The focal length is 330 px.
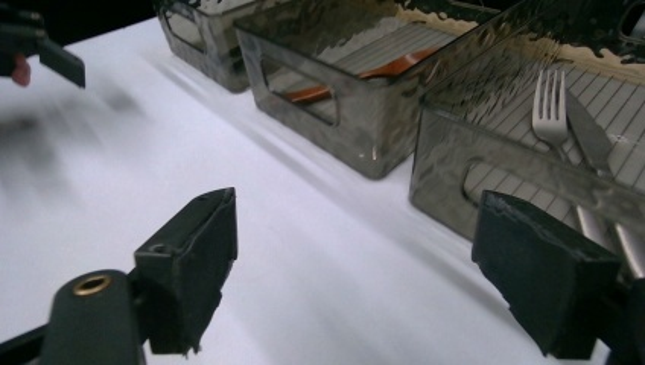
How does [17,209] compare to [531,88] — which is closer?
[17,209]

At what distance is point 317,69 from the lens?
206 millimetres

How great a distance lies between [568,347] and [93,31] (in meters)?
0.660

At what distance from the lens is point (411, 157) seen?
24.3cm

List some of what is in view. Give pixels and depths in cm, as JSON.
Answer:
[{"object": "knife", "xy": [589, 140], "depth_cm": 23.9}, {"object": "fork", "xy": [548, 104], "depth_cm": 27.1}]

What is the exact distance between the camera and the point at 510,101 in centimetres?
27.9

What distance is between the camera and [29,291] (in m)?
0.197

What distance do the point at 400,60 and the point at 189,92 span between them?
0.215 metres

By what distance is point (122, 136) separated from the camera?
0.982 feet

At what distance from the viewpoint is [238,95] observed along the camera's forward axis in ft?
1.072

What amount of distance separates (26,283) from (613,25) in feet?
1.589

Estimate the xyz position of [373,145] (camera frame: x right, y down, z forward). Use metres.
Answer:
(0.033, -0.023, 0.210)

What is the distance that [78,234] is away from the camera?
22.3cm

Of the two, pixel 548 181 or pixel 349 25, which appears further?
pixel 349 25

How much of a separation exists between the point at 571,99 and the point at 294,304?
0.918 ft

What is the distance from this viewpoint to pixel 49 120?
1.077ft

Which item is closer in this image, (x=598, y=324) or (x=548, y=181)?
(x=598, y=324)

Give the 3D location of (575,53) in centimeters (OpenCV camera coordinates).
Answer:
(24.1, -12.2, 31.2)
